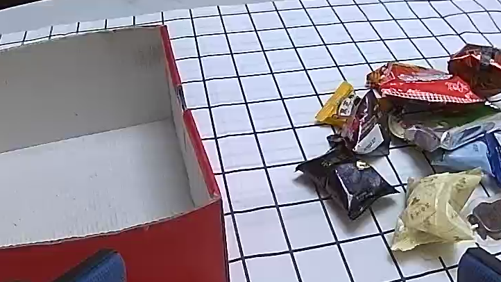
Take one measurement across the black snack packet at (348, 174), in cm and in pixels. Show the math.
True size ≈ 4.0 cm
Edge pixels: (329, 196), (362, 160)
Apparent size = √((362 − 329)² + (196 − 160)²) = 49 px
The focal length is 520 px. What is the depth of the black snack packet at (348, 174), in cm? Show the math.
Distance from the camera = focal length × true size ÷ apparent size = 520 × 4.0 ÷ 49 = 42.4 cm
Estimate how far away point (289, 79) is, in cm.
55.9
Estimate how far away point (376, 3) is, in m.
0.707
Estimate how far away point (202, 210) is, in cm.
28.7
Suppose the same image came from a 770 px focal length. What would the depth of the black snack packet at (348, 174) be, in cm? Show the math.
Distance from the camera = focal length × true size ÷ apparent size = 770 × 4.0 ÷ 49 = 62.9 cm
